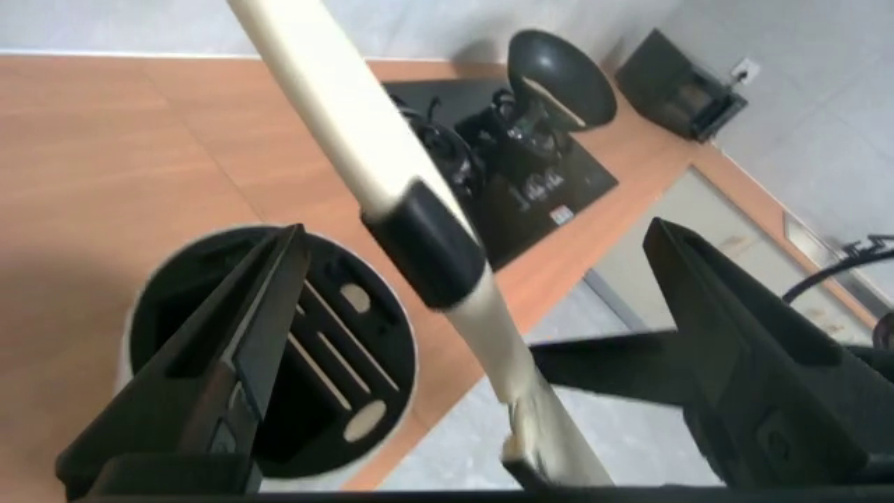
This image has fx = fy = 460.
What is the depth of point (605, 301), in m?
1.977
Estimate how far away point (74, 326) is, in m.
0.358
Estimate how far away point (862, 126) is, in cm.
147.5
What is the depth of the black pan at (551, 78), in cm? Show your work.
True span ≈ 26.4 cm
Edge pixels: (509, 50), (611, 118)
Span in the image = √((611 - 509)² + (118 - 50)²) = 123 px
Distance = focal length × true span / span in the image = 460 × 26.4 / 123 = 98.7 cm
